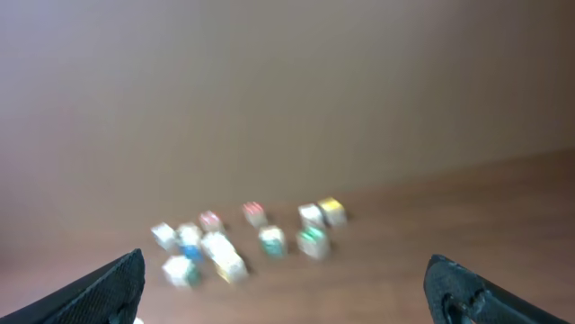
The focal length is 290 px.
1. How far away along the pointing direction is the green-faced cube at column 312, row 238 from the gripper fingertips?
about 28.2 cm
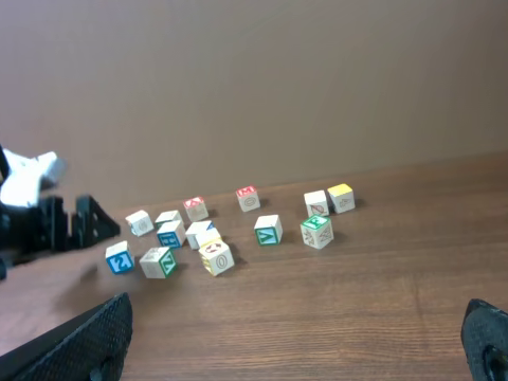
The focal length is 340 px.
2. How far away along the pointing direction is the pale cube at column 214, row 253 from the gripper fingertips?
about 28.0 cm
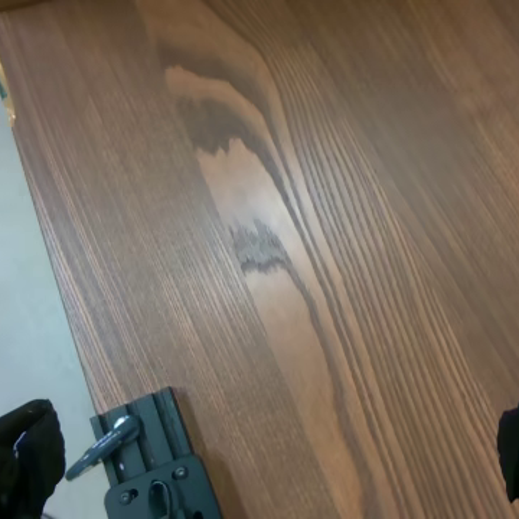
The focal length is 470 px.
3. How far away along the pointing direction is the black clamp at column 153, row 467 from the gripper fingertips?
about 16.4 cm
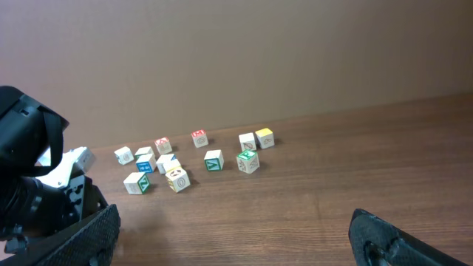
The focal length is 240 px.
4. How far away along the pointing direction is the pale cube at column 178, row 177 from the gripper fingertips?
about 27.7 cm
